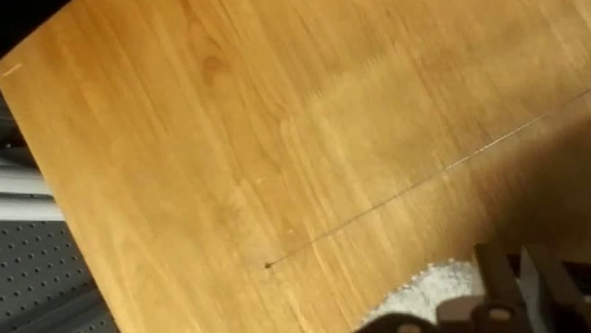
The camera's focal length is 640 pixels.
From where the camera stands, is point [420, 170] or point [190, 294] closer?
=> Point [420, 170]
Point [200, 248] is how far from point [444, 183]?
=> 18.5 cm
What depth does the camera see point [200, 248] at?
=> 46.0 cm
From point [147, 165], how far is point [456, 181]?
=> 22.3 cm
How far does the camera sit from point [456, 181]?
=> 36.4 cm
Less than 24 cm from the camera: is that where point [147, 165] is? Answer yes or no.
=> No
What's the distance to point [444, 183] from the camera position?
=> 36.7 cm
